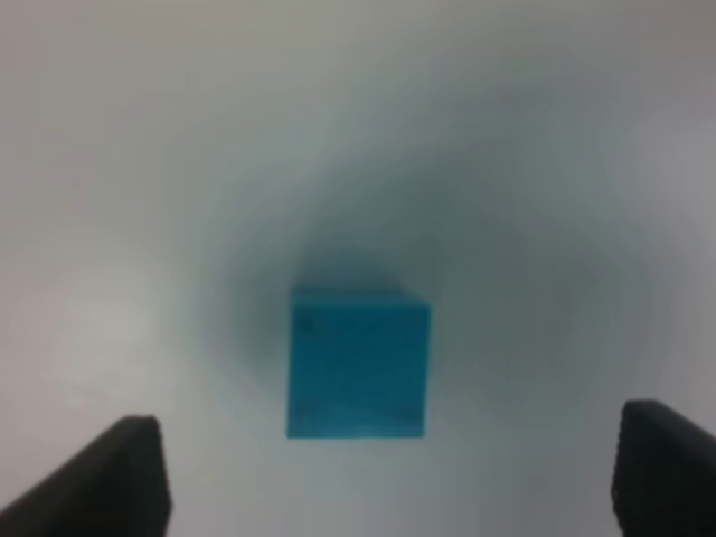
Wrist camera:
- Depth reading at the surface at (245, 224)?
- Maybe 22.1 centimeters.
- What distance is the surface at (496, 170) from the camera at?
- About 22.9 centimeters from the camera.
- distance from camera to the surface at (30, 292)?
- Depth: 21.4 centimeters.
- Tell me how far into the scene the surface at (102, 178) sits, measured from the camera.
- It's roughly 21.5 centimeters from the lens.
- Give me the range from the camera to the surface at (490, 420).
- Close to 23.3 centimeters.
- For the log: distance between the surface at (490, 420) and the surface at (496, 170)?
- That's roughly 8.5 centimeters.
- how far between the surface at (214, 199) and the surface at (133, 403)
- Just about 7.1 centimeters.
